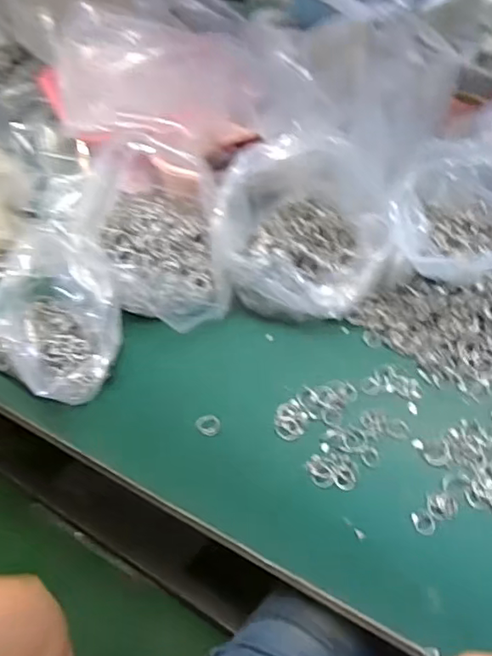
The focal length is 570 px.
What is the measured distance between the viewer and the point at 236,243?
0.633 m

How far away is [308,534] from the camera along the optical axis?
1.620 feet

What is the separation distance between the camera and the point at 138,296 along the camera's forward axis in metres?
0.685

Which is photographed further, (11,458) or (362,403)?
(11,458)

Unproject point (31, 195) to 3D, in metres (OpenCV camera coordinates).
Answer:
(-0.291, -0.168, 0.844)

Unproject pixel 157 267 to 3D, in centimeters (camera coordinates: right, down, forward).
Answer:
(-10.1, -6.1, 69.9)

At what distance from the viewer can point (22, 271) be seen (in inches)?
23.39

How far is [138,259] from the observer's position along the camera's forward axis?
27.60 inches

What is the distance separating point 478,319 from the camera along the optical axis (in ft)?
2.088

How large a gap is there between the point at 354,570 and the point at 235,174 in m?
0.409

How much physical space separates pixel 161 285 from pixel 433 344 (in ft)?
1.069

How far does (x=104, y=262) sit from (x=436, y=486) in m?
0.407

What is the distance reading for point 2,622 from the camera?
0.816 ft

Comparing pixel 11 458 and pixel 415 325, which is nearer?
pixel 415 325

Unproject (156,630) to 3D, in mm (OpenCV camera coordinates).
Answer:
(-200, 688, 1207)

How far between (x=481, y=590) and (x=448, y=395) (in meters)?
0.222

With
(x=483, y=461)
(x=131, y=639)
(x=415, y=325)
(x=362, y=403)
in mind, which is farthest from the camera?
(x=131, y=639)

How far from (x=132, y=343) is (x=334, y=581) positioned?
0.353 m

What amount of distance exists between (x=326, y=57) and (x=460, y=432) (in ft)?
2.318

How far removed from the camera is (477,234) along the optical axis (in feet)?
2.153

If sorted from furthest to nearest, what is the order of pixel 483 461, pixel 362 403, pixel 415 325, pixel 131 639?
pixel 131 639
pixel 415 325
pixel 362 403
pixel 483 461

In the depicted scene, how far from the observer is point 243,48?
1020 millimetres
